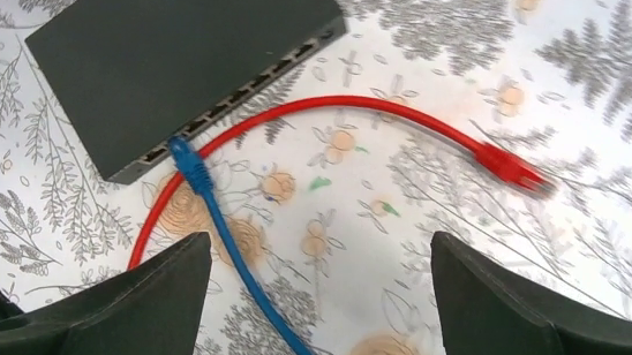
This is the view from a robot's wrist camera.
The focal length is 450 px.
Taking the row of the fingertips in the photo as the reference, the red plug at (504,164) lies above it.
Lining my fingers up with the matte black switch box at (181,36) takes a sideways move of 7.7 cm to the left.
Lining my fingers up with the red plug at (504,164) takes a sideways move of 9.3 cm to the right.
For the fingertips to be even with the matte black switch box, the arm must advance 13.8 cm.
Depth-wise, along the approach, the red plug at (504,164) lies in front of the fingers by 7.5 cm.
